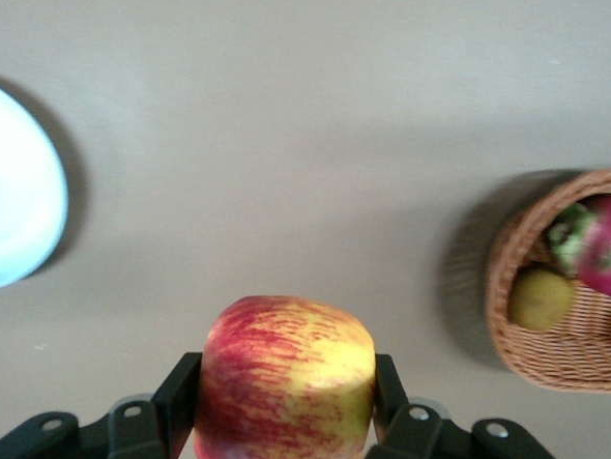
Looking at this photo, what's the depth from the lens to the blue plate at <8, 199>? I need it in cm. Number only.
37.4

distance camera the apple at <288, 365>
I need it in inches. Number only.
4.6

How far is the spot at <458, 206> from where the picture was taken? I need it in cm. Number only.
42.2

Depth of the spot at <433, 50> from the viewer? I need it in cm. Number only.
38.0

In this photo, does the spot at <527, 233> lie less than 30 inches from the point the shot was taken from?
yes

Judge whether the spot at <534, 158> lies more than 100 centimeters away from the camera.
no

